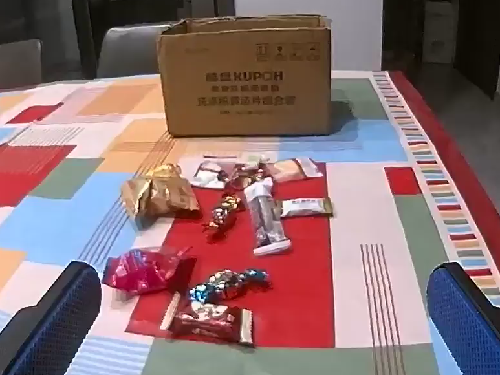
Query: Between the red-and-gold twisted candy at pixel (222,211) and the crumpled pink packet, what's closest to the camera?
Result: the crumpled pink packet
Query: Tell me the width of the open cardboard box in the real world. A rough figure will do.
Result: 23 centimeters
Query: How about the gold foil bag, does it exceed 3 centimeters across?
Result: yes
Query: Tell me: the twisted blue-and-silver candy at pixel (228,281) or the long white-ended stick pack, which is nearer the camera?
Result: the twisted blue-and-silver candy
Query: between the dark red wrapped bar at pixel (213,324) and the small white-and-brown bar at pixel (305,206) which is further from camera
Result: the small white-and-brown bar
